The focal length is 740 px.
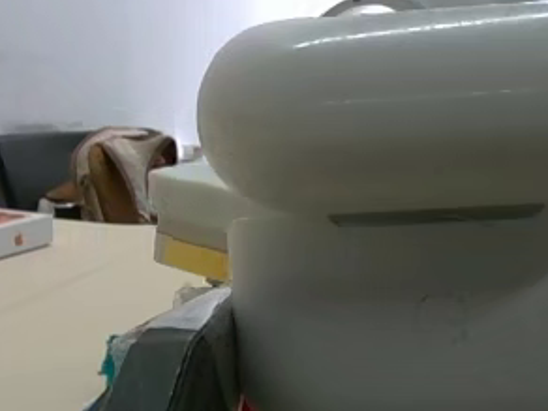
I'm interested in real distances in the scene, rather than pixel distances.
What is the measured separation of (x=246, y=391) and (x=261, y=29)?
0.152 ft

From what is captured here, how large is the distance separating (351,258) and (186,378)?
0.023 m

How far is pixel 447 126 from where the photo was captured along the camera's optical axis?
0.072 meters

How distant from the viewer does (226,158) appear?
0.080 metres

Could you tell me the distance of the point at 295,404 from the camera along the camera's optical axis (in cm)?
9.0

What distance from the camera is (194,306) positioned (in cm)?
9.7

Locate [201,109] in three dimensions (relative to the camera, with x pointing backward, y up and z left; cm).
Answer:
(-8.1, 1.0, 0.8)

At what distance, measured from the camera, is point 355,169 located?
0.076 meters

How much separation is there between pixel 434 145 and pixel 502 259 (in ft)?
0.059

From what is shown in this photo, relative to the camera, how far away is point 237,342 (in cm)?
9.6

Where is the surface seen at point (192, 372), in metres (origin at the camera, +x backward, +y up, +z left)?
(-0.077, -0.018, 0.008)

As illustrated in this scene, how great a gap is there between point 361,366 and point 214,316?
19mm

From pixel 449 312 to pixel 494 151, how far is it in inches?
0.82

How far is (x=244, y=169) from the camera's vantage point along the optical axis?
0.080 meters

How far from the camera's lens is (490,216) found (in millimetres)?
82

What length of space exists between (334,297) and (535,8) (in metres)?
0.039

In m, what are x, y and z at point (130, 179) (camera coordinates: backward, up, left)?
(-1.107, 0.035, 0.207)

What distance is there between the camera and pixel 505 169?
0.073m
